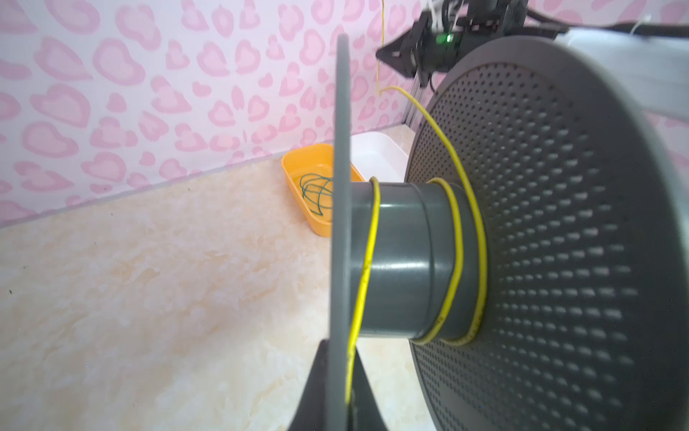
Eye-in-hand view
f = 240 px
**Question:** camera to the spot at <245, 129> distance pls
[centimeters] Format: JSON
**Answer:** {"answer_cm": 64.0}

**Question:** Distance of the spot at <59, 55> relative to the spot at <331, 277>? [centimeters] Format: JSON
**Answer:** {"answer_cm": 61.9}

**Question:** Which has the lower depth value, the spot at <331, 277> or the spot at <59, 55>? Format: JSON
**Answer:** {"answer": "spot at <331, 277>"}

**Question:** As seen in the photo, which lies farther from the camera: the spot at <48, 176> or the spot at <301, 373>? Format: JSON
**Answer:** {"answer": "spot at <48, 176>"}

**Question:** Say whether the spot at <238, 105> is located less than 100 cm from the camera that shot this. Format: JSON
**Answer:** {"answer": true}

**Question:** From this vantage point, how far off is the spot at <84, 366>? [centimeters] Format: JSON
**Answer:** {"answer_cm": 36.5}

**Question:** How far apart are the spot at <245, 129> and the spot at <84, 366> in real space, point to point? [centimeters] Format: JSON
**Answer:** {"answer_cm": 52.8}

